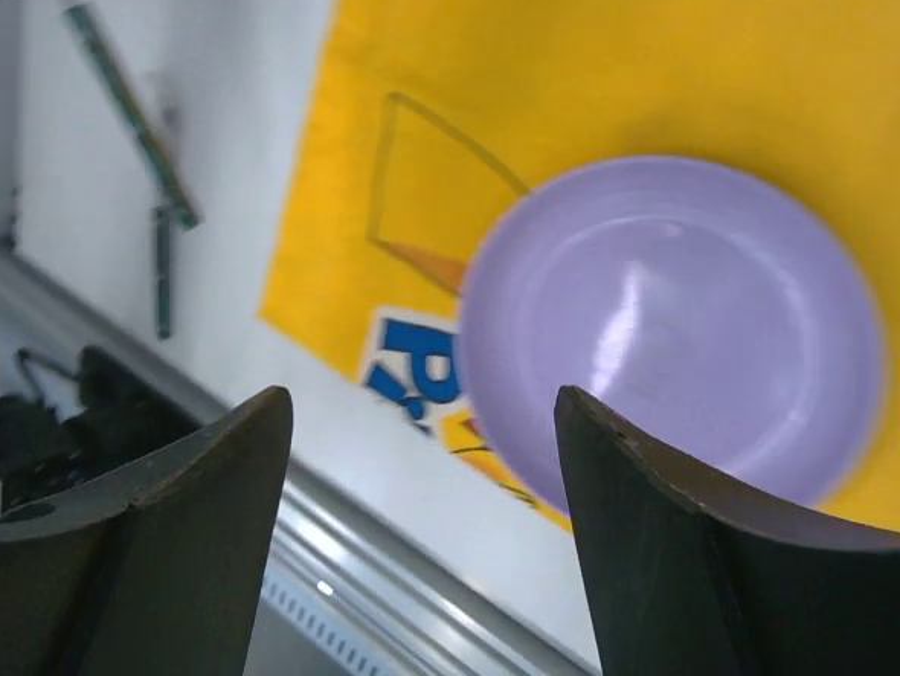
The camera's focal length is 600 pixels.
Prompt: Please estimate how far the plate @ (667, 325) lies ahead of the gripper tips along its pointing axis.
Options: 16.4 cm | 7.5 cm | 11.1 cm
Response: 11.1 cm

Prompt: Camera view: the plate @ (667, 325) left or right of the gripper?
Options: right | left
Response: right

